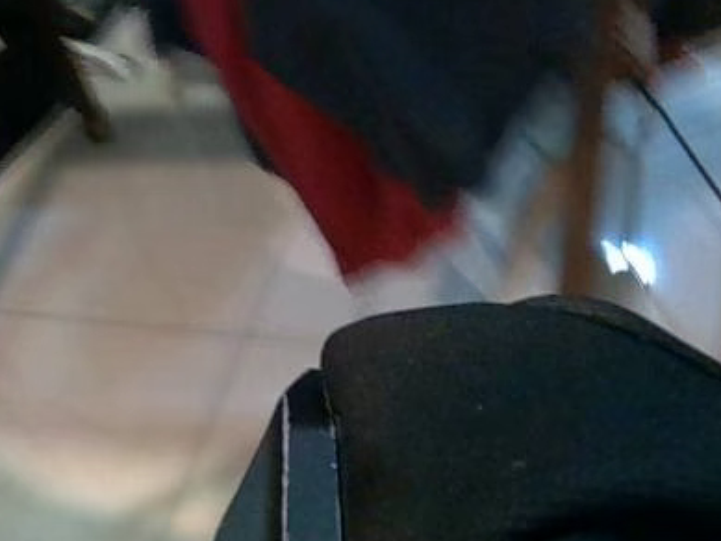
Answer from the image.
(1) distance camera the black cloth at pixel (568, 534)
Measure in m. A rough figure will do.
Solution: roughly 0.06 metres
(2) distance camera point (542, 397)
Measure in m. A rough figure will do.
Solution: roughly 0.08 metres
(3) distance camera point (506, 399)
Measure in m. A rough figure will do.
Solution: roughly 0.08 metres
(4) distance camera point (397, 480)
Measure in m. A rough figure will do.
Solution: roughly 0.07 metres
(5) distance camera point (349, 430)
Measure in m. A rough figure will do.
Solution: roughly 0.08 metres
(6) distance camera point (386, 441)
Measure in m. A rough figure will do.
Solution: roughly 0.08 metres
